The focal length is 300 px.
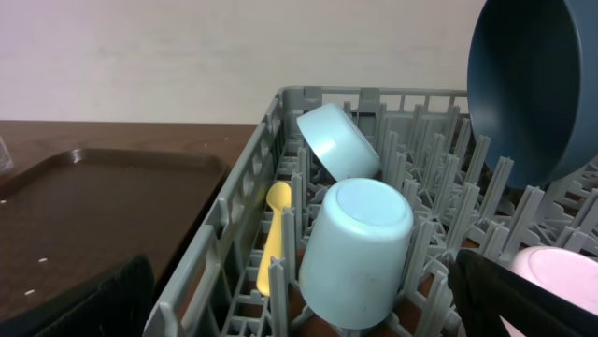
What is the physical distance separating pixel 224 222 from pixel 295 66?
0.39m

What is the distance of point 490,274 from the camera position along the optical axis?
0.244ft

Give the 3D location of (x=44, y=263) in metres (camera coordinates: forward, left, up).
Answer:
(0.311, 0.261, -0.100)

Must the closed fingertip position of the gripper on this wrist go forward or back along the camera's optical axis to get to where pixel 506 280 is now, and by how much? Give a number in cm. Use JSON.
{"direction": "back", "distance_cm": 2.4}

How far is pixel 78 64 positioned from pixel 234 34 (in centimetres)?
31.9

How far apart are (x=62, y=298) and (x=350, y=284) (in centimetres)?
15.8

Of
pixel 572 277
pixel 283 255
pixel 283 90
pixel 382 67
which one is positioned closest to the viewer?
pixel 572 277

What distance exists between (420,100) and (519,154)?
0.681ft

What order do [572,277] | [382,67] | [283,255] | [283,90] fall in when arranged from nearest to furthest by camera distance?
[572,277] < [283,255] < [283,90] < [382,67]

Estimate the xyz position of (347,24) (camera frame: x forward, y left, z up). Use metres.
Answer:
(0.516, -0.087, 0.243)

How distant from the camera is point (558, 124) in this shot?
0.30m

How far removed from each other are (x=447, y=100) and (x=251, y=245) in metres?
0.40

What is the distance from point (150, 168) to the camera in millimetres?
479

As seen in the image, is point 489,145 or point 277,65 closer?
point 489,145

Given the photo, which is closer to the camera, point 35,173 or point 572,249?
point 572,249

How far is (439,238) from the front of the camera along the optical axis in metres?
0.32

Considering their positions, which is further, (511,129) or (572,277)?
(511,129)

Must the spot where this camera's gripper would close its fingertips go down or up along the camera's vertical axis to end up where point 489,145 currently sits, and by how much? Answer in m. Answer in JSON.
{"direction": "up", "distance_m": 0.060}

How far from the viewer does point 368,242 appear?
176 mm

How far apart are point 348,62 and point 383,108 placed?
120 millimetres

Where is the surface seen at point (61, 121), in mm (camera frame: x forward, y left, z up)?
(653, 511, 100)

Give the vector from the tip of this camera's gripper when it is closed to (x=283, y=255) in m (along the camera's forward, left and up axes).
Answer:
(0.179, 0.011, -0.044)

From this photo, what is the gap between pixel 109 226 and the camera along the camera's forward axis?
0.36 m

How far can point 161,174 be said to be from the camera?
46.2cm

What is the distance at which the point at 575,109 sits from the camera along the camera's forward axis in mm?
213

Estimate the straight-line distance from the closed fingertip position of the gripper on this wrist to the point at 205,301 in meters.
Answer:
0.14

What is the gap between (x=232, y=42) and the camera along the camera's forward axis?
54.4cm
